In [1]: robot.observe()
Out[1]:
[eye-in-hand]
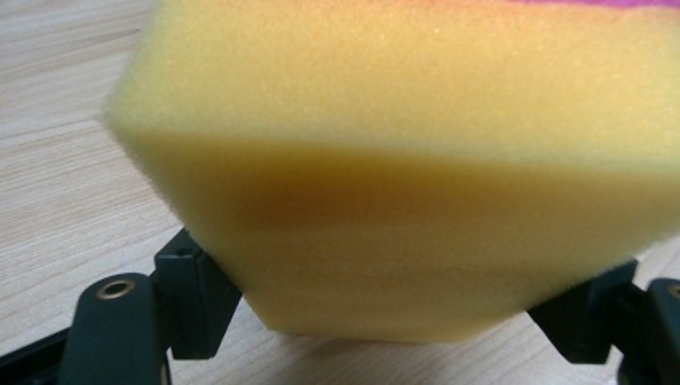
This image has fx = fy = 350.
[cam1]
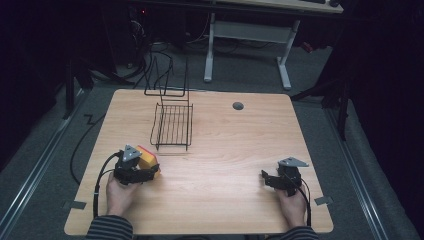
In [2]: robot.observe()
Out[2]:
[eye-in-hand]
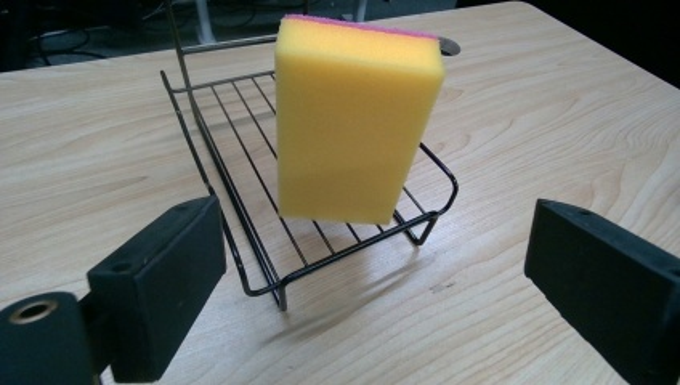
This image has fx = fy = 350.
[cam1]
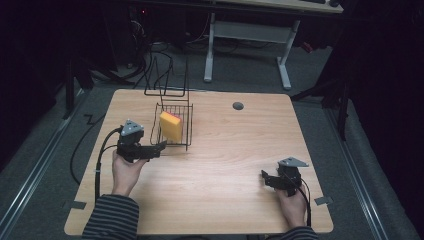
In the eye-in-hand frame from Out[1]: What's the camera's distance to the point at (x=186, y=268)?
0.066 m
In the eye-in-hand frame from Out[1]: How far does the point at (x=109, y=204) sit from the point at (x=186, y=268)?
0.124 m
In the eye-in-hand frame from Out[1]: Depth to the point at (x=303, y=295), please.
0.074 m
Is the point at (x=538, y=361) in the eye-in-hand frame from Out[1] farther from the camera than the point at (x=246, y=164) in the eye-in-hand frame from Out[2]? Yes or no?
no
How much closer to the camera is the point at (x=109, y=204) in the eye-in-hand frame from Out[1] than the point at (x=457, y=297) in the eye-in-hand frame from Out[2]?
0.072 m
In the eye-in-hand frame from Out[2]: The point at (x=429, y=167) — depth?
0.307 m
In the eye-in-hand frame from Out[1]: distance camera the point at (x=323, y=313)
0.086 m
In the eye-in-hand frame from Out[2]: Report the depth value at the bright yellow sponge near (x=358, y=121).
0.156 m
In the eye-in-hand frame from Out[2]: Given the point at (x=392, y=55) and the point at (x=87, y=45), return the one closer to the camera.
the point at (x=392, y=55)
